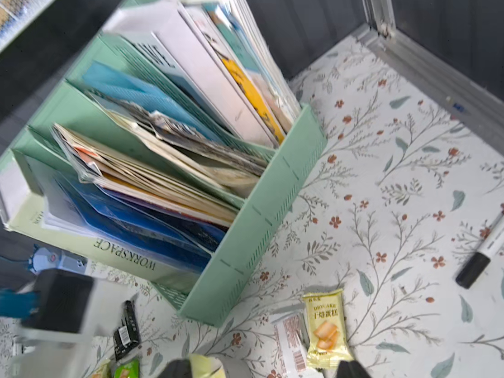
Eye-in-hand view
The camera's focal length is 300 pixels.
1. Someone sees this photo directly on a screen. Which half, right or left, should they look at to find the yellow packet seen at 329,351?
right
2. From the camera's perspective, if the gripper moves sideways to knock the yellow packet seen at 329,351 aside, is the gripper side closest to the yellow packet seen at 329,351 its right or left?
right
